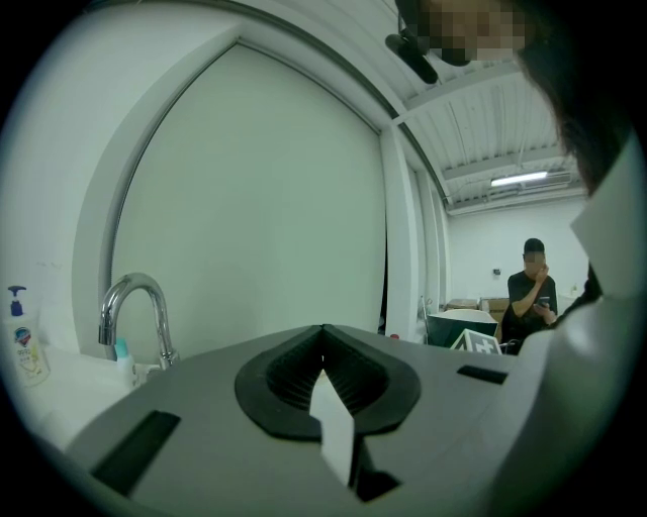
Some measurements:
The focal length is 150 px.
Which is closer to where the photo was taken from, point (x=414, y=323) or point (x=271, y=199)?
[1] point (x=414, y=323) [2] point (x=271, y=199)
[2]
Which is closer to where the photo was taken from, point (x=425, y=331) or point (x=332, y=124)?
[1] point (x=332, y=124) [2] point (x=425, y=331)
[1]
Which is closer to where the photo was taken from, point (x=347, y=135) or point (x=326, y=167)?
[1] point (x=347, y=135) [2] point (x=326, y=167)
[2]
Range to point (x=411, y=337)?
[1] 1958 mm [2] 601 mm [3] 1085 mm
[3]
